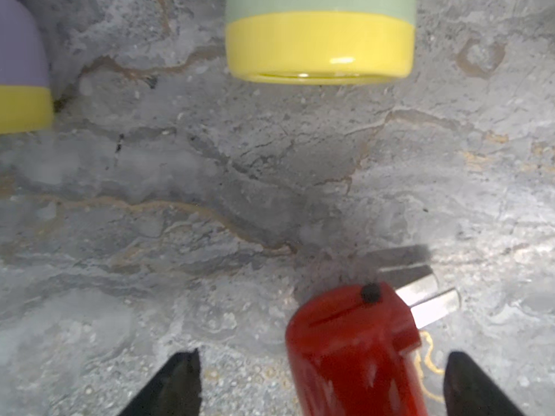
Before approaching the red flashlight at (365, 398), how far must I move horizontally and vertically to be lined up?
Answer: 1.1 centimeters right; 0.8 centimeters down
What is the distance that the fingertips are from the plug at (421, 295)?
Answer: 5.0 centimeters
